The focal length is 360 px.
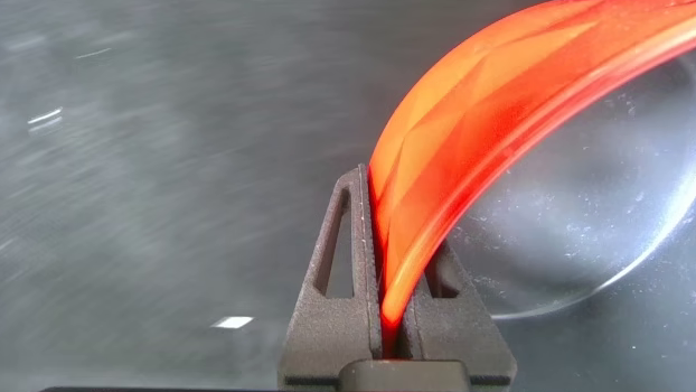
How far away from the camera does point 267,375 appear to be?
0.242 meters

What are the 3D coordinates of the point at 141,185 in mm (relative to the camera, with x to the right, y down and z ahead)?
(-110, -6, 193)

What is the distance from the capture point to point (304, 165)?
0.606 ft

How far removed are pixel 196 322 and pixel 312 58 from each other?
174mm

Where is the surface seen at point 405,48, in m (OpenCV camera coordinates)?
(0.026, -0.065, 0.162)

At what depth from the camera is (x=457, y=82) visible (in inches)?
3.72

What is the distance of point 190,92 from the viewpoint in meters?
0.173

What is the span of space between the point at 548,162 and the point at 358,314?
132mm

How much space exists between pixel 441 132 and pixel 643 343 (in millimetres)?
164

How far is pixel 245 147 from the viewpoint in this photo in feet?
0.599

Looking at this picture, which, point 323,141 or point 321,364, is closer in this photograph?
point 321,364

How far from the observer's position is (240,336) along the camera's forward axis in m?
0.230

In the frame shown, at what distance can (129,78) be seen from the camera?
0.565ft

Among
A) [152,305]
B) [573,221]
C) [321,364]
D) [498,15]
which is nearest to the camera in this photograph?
[321,364]

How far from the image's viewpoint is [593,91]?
0.206 feet

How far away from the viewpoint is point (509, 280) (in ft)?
0.619

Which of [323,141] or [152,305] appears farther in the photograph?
[152,305]

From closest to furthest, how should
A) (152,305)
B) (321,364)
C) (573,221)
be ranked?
1. (321,364)
2. (573,221)
3. (152,305)

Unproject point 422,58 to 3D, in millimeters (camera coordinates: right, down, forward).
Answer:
(33, -61, 163)

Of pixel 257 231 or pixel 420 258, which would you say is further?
pixel 257 231

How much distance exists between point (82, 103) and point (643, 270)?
28.8 cm

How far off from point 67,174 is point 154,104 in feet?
0.221
